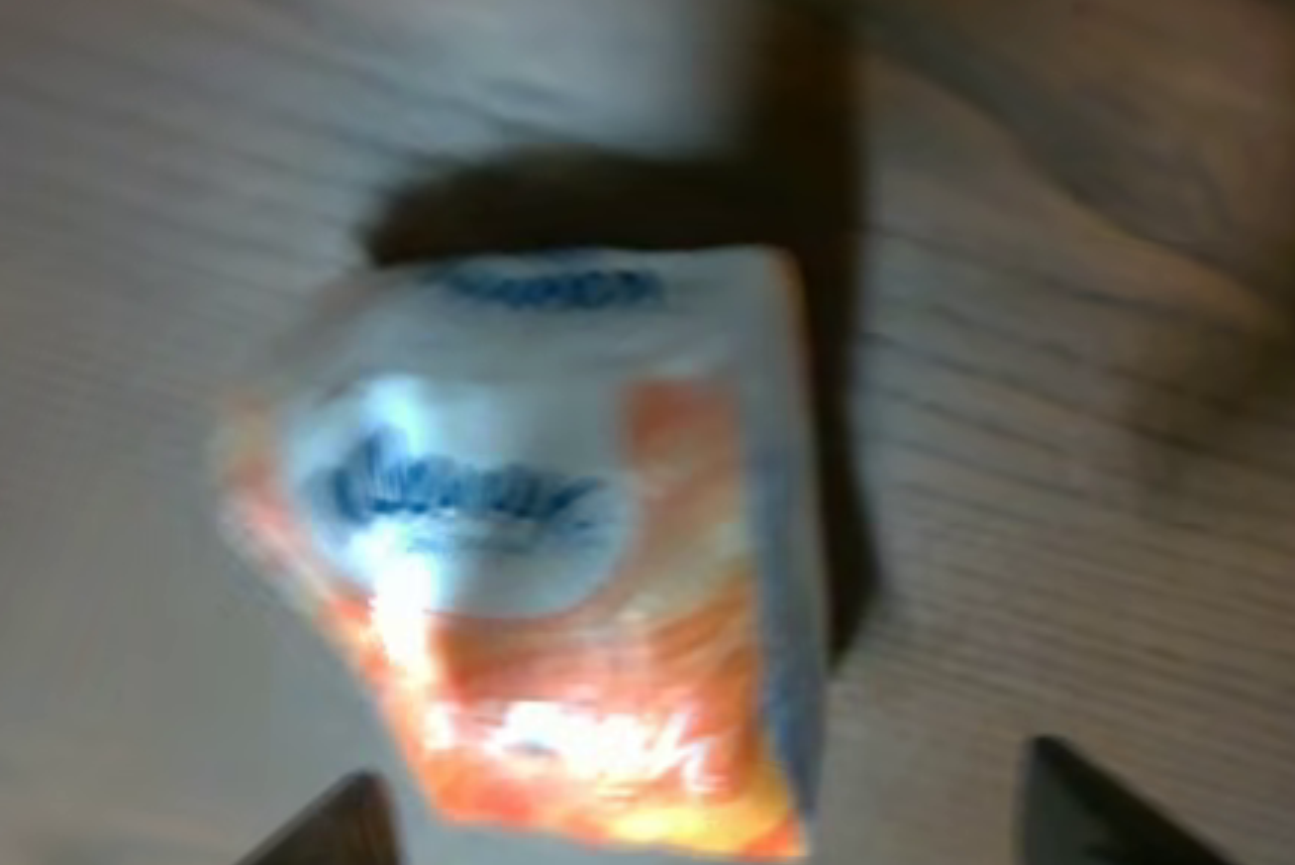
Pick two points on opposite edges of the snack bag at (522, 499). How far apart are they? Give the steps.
Real size: about 6.0 cm
Opposite edges: (522, 257), (522, 827)
Size in the image = 827 - 257 = 570 px
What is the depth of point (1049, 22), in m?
0.08
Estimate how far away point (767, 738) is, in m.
0.10
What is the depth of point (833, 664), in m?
0.14
